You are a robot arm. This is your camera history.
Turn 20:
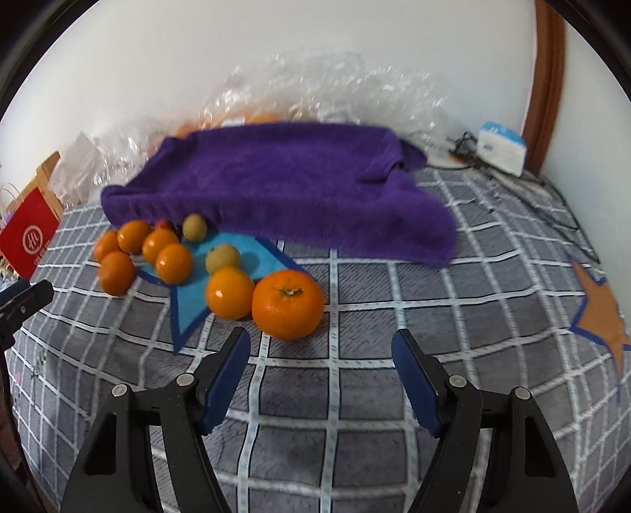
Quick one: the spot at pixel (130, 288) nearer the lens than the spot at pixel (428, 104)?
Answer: Yes
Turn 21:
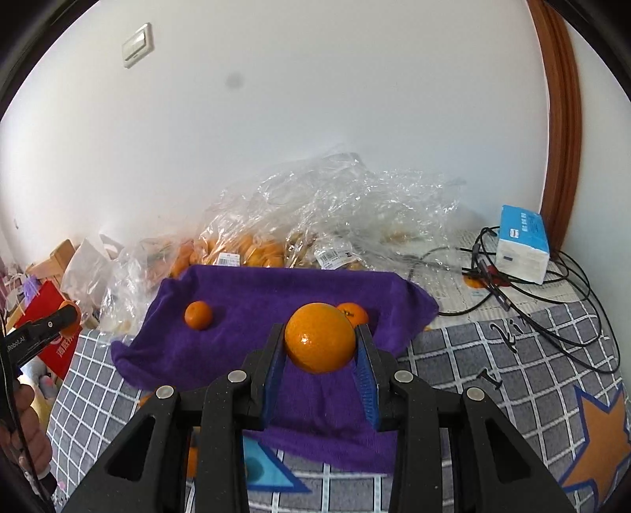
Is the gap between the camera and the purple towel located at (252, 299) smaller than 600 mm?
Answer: Yes
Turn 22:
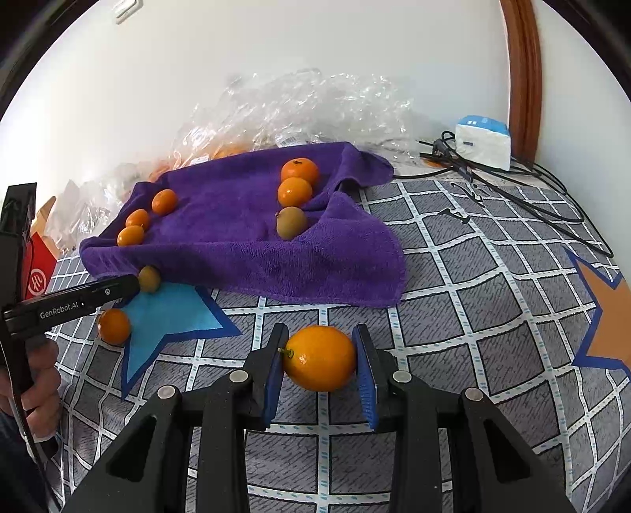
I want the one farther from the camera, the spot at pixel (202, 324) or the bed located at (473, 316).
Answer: spot at pixel (202, 324)
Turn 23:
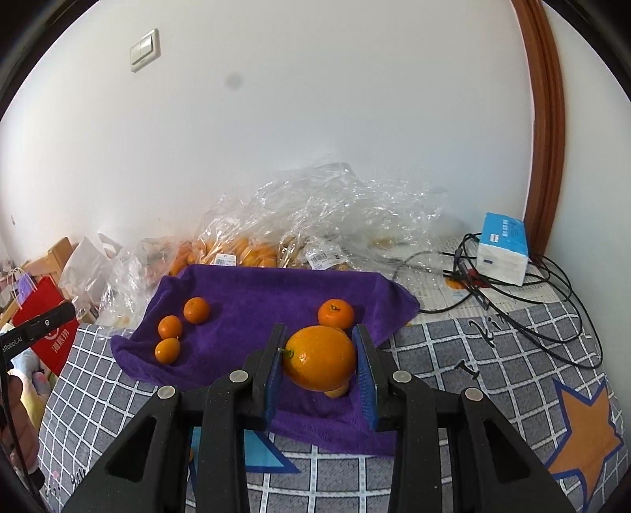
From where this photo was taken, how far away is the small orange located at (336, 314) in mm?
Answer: 268
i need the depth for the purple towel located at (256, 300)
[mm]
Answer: 351
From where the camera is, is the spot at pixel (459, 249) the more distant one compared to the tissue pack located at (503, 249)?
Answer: Yes
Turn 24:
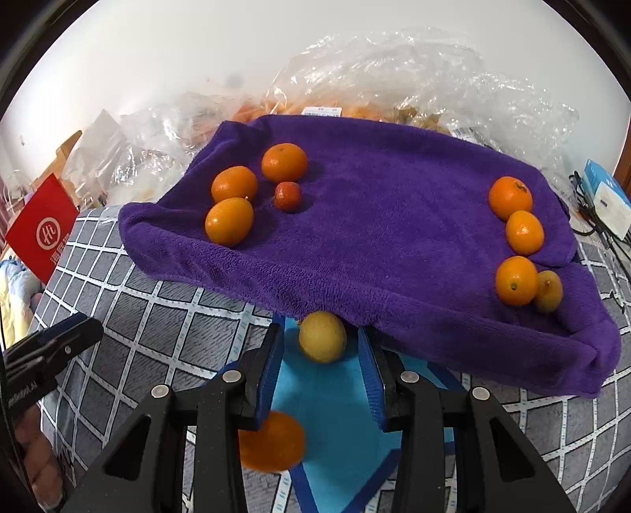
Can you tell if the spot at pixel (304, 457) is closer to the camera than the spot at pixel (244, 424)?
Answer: No
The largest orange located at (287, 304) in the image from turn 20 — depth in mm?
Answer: 126
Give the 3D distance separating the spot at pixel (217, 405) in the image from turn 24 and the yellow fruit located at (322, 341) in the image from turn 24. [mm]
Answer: 57
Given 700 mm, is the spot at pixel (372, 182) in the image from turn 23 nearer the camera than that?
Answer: Yes
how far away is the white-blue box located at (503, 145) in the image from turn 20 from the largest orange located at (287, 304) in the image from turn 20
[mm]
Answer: 408
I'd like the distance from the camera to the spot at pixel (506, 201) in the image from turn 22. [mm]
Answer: 208
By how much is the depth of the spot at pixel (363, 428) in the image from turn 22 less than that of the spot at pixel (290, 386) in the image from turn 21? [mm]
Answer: 124
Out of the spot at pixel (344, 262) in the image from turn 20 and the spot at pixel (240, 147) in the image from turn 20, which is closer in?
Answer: spot at pixel (344, 262) in the image from turn 20
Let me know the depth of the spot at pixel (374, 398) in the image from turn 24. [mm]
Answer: 78
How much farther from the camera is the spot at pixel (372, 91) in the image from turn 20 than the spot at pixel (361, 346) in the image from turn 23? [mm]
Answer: 224
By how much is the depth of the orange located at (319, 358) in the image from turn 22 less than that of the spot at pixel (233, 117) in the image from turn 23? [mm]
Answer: 269
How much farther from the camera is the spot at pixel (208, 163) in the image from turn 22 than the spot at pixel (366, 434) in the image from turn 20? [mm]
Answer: 224
